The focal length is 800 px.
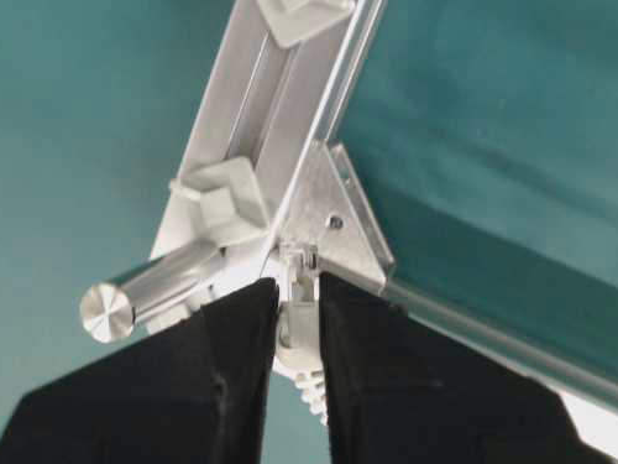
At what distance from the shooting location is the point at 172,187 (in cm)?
19.6

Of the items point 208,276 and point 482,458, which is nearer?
point 482,458

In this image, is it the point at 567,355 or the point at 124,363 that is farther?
the point at 567,355

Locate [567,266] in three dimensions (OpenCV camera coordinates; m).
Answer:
(0.068, 0.009, 0.212)

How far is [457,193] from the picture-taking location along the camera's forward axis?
217mm

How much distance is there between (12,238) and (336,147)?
4.49 inches

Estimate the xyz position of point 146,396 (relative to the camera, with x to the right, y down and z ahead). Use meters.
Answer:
(-0.018, 0.018, 0.087)

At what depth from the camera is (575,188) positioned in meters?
0.209

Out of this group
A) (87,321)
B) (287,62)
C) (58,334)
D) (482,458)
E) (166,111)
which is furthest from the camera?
(58,334)

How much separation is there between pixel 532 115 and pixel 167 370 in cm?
14.4

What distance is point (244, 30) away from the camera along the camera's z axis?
0.192m

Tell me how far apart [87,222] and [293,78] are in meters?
0.092

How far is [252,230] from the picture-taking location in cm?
19.8

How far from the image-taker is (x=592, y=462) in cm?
7.5

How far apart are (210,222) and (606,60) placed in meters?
0.106

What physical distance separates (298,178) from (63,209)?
0.091 metres

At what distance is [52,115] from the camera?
0.807 ft

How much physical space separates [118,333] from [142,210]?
0.301ft

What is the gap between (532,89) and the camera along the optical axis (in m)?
0.208

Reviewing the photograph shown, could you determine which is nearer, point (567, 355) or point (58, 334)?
point (567, 355)

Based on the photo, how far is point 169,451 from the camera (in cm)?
7.6

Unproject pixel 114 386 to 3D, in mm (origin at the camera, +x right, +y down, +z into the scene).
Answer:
(-22, 17, 90)

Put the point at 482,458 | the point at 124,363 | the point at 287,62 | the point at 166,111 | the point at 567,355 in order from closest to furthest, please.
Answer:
the point at 482,458, the point at 124,363, the point at 287,62, the point at 567,355, the point at 166,111
